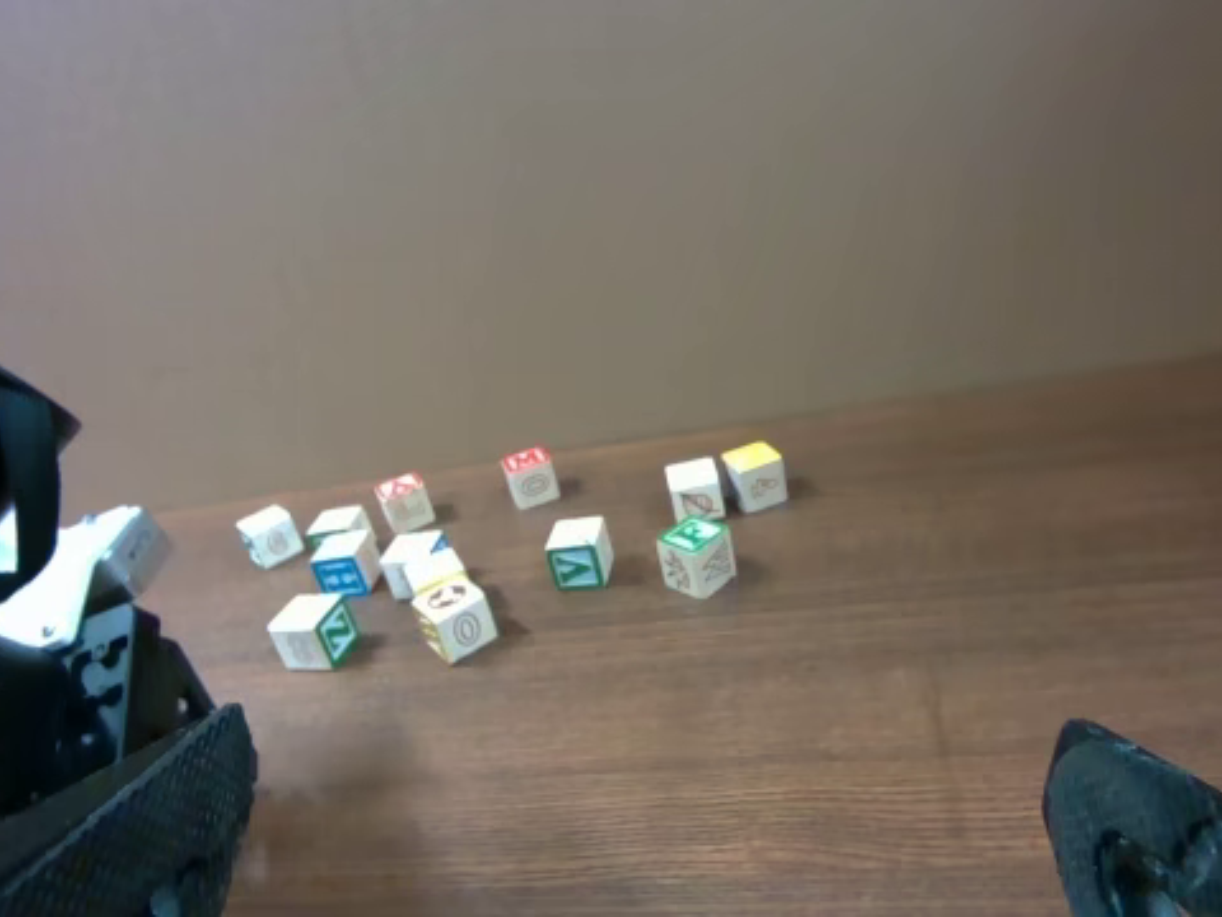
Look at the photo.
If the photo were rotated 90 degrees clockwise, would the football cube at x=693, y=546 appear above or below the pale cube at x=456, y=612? below
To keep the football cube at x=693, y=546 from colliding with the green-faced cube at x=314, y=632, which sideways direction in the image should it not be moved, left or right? left
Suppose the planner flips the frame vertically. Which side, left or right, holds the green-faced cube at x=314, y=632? left
